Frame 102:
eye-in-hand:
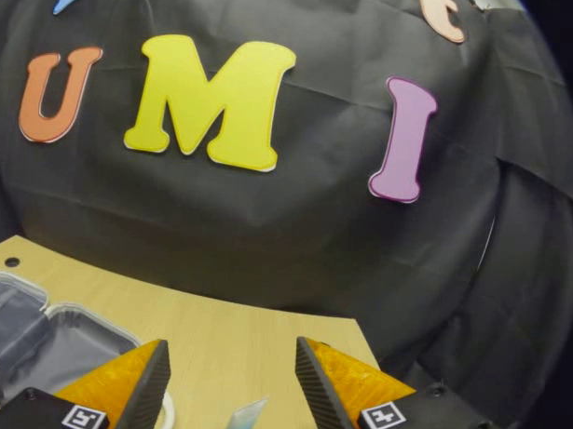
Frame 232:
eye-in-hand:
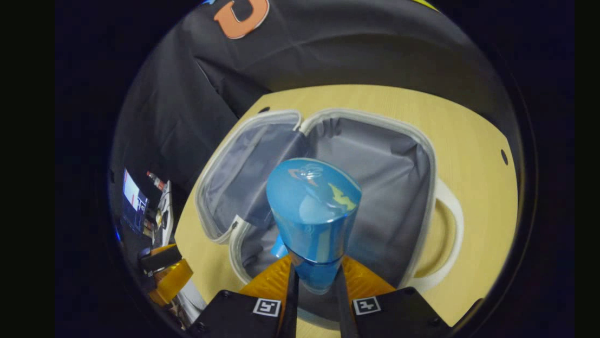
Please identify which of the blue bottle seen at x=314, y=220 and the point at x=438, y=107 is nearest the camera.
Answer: the blue bottle seen at x=314, y=220
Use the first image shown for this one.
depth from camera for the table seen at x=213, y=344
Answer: 22.9 inches
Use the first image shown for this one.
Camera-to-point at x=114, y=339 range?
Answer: 17.4 inches
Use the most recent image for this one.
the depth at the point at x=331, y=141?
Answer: 14.4 inches
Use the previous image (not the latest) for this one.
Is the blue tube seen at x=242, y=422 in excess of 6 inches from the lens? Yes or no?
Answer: yes
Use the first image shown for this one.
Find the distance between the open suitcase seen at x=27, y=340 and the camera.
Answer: 13.3 inches
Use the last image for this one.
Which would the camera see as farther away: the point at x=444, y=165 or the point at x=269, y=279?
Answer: the point at x=444, y=165
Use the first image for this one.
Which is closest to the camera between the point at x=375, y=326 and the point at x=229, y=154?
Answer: the point at x=229, y=154
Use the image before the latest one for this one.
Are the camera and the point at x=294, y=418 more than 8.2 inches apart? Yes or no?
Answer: yes
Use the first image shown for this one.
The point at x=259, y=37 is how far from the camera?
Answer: 25.0 inches
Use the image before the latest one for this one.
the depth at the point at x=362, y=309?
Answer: 33.2 inches
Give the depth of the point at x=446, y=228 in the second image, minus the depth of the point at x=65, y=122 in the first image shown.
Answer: -18.4 inches
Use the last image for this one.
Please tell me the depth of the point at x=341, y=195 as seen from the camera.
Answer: 2.5 inches
